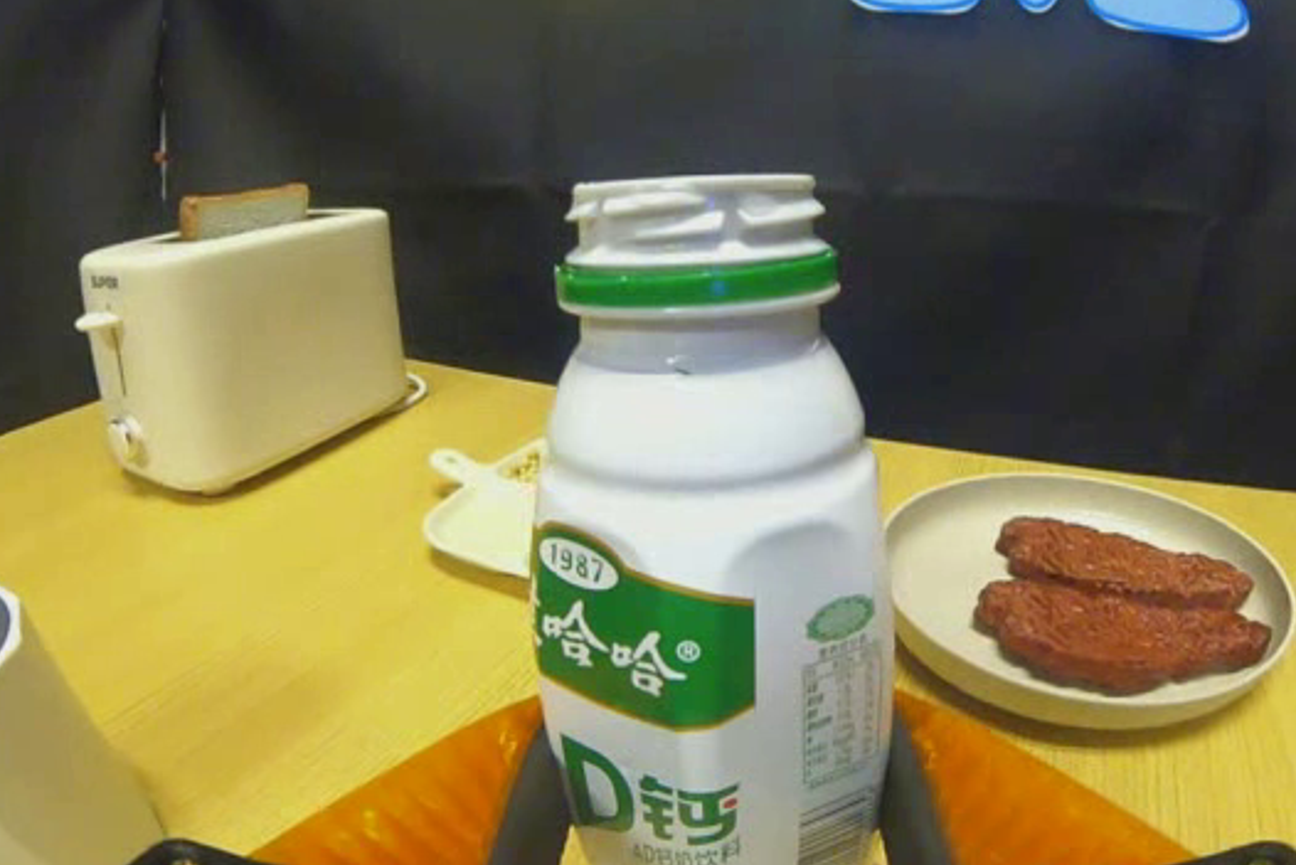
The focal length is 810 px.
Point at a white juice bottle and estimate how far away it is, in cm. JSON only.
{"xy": [708, 560], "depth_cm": 9.9}
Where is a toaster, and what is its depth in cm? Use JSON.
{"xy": [237, 326], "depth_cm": 48.0}
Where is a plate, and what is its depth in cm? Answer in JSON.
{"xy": [949, 560], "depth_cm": 39.8}
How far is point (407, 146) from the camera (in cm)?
85.0
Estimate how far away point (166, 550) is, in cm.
41.7
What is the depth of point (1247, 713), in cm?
26.9
